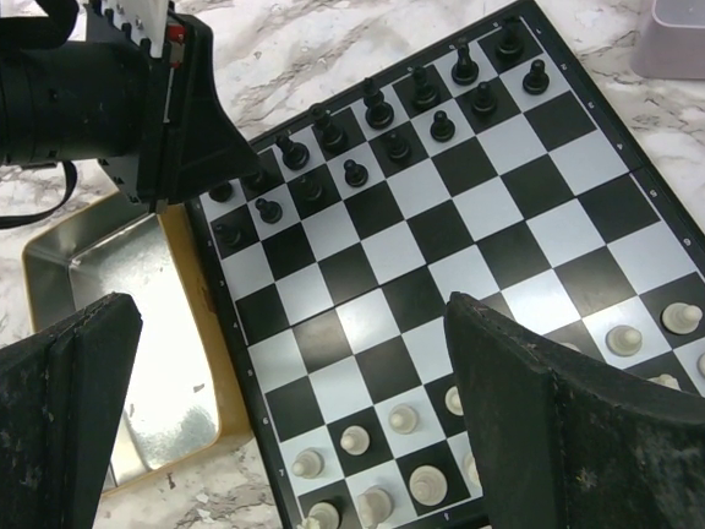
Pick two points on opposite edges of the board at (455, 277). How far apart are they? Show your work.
Physical span ≈ 27.9 cm
Opposite edges: (232, 355), (676, 201)
Apparent span = √((676 − 232)² + (355 − 201)²) = 470 px
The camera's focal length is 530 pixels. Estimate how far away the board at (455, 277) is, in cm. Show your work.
Distance = focal length × physical span ÷ apparent span = 530 × 27.9 ÷ 470 = 31.5 cm
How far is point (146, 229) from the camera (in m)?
0.42
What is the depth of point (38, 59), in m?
0.22
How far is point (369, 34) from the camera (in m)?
0.41
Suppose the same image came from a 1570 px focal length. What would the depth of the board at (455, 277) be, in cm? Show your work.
Distance = focal length × physical span ÷ apparent span = 1570 × 27.9 ÷ 470 = 93.2 cm
